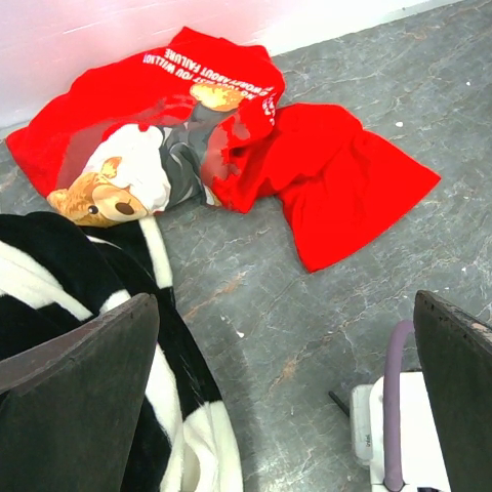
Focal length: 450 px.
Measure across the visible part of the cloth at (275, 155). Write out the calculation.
Physical size ≈ 44.5 cm
Edges: (44, 108), (432, 187)
Size in the image = sqrt((432 - 44)^2 + (187 - 108)^2) = 396 px
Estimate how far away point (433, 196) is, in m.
0.461
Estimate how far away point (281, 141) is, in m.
0.447
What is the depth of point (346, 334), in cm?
41.8
